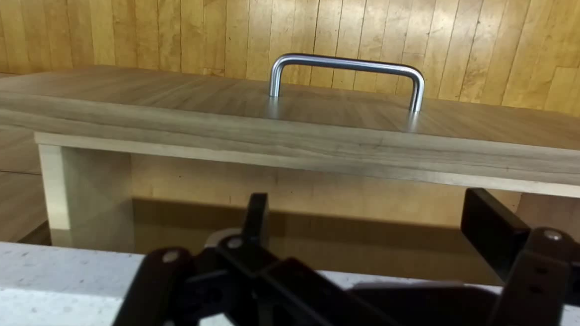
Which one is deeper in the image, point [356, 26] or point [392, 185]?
Point [356, 26].
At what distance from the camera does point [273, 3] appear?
About 0.925 meters.
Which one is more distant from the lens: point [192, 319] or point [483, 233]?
Point [483, 233].
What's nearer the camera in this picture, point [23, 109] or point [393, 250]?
Point [23, 109].
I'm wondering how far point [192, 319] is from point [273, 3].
About 0.930 meters.
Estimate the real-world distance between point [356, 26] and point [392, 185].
About 0.733 meters.
